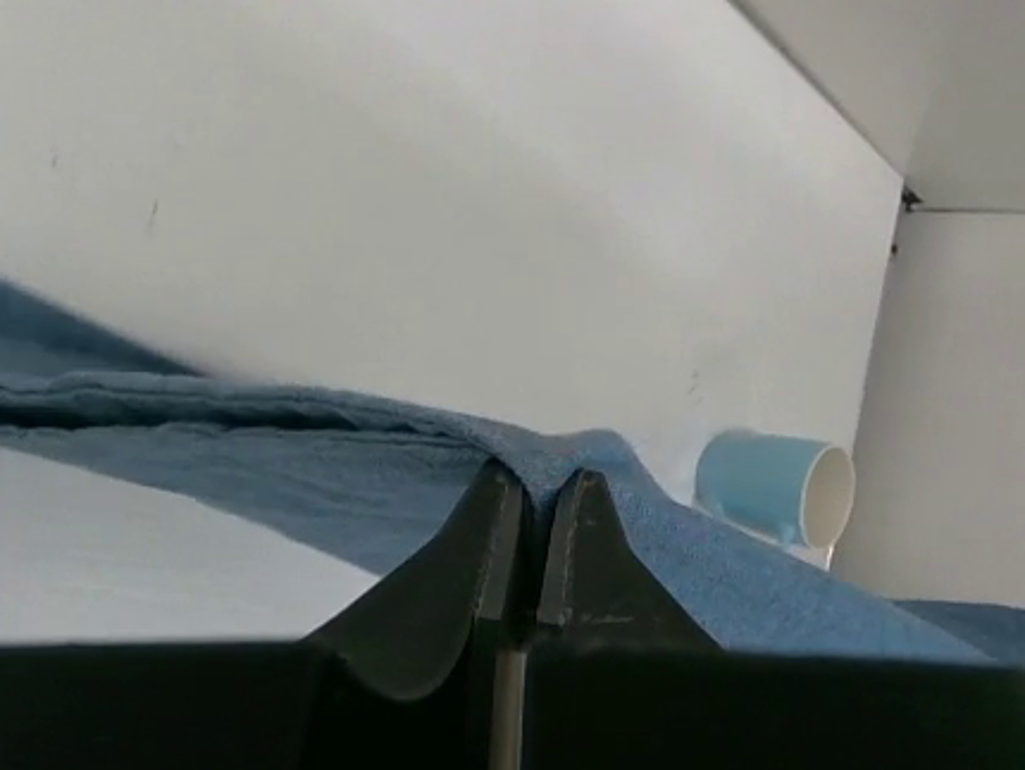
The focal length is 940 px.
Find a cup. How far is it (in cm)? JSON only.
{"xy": [780, 485], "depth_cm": 69.5}
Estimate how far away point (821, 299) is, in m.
0.876
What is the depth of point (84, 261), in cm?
39.6
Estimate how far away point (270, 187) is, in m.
0.455
